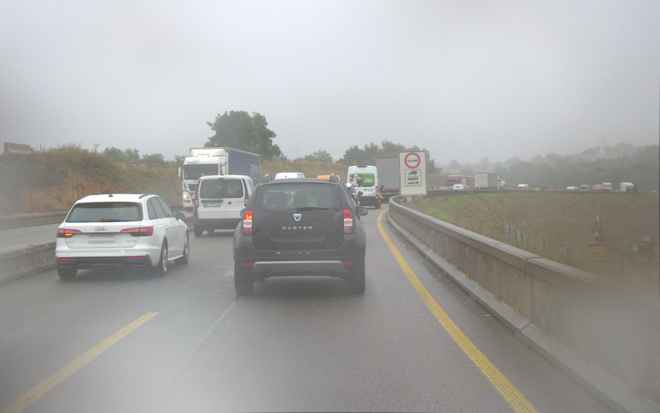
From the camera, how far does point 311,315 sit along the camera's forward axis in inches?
604

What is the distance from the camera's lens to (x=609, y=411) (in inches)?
291

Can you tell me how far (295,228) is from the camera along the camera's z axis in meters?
15.4

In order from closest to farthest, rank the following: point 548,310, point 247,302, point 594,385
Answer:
point 594,385 → point 548,310 → point 247,302

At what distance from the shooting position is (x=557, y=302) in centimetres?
1013

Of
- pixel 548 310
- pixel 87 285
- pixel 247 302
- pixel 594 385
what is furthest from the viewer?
pixel 87 285

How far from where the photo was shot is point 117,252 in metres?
18.8

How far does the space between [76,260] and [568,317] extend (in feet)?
36.5

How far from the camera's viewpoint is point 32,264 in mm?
20210

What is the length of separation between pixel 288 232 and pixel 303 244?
252 millimetres

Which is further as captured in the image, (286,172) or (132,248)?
(132,248)

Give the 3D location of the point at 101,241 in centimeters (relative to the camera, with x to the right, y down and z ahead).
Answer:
(-362, 62, 1885)

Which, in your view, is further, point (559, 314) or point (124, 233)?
point (124, 233)

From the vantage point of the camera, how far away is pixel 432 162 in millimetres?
52794

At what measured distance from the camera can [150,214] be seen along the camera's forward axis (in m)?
19.2

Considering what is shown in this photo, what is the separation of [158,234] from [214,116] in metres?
4.16

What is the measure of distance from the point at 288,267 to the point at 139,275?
4176 millimetres

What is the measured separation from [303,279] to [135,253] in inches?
172

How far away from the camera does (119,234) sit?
61.9 ft

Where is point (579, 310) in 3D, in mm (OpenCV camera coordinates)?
(1968, 841, 9225)

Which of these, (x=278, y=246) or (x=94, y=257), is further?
(x=94, y=257)

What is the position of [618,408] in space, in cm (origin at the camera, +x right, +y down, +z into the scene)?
(186, 131, 754)

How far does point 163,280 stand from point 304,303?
4255 mm
